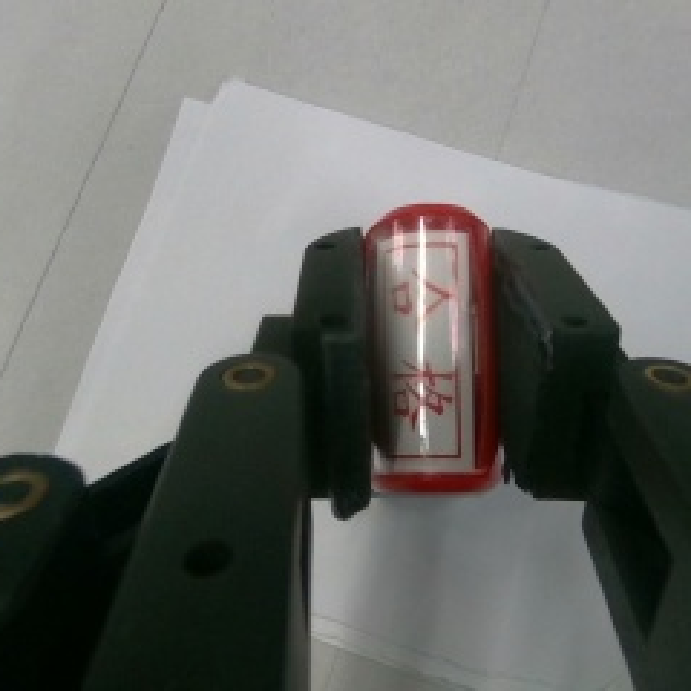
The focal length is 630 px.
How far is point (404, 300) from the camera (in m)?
0.103
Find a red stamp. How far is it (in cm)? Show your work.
Location: (430, 358)
Endpoints: (427, 205), (437, 489)
Size in the image = sqrt((437 - 427)^2 + (489 - 205)^2) = 284 px
Physical size: about 4.8 cm
Distance = focal length * physical size / size in the image = 630 * 4.8 / 284 = 10.6 cm
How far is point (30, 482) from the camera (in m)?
0.063
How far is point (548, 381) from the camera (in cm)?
8.4
